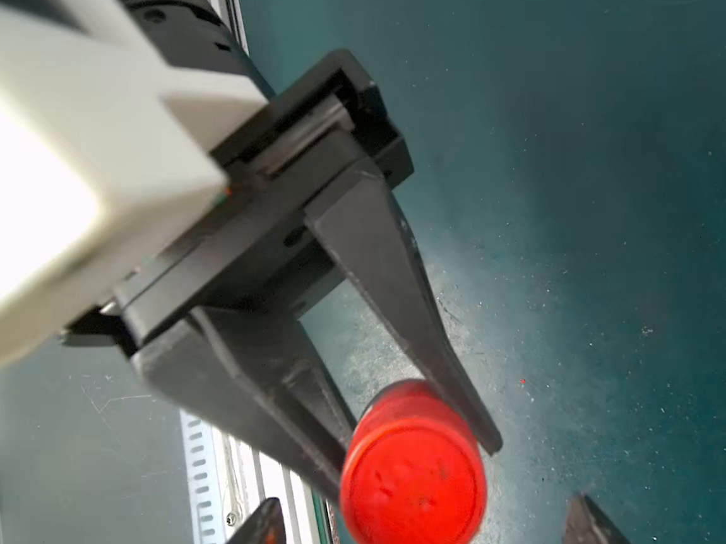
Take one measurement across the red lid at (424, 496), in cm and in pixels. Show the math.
Physical span ≈ 3.3 cm
Opposite edges: (356, 426), (470, 543)
Span in pixels = √((470 − 356)² + (543 − 426)²) = 163 px
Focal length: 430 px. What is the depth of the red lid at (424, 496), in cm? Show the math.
Depth = focal length × physical span ÷ span in pixels = 430 × 3.3 ÷ 163 = 8.7 cm
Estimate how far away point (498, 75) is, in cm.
31.9
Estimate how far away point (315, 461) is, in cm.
10.7
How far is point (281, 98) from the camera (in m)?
0.113
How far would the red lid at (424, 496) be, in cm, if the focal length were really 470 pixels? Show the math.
Depth = focal length × physical span ÷ span in pixels = 470 × 3.3 ÷ 163 = 9.5 cm
